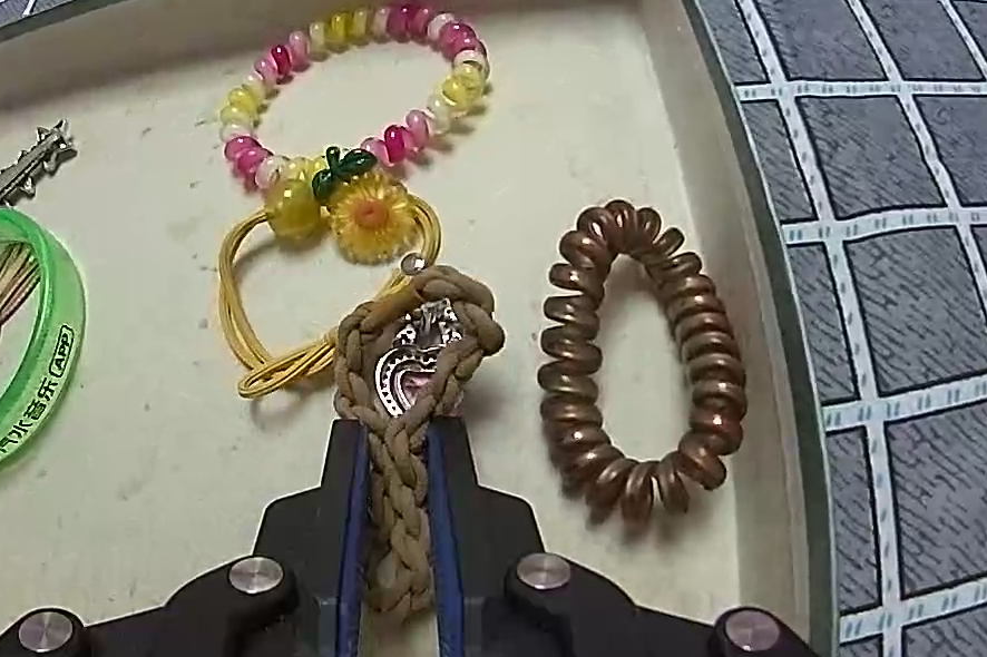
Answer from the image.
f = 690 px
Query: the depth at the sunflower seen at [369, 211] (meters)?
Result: 0.151 m.
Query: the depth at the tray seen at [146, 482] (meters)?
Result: 0.141 m.
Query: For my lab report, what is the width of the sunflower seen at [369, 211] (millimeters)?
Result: 18 mm.
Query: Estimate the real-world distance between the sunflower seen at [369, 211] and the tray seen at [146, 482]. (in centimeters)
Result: 7.9 cm.
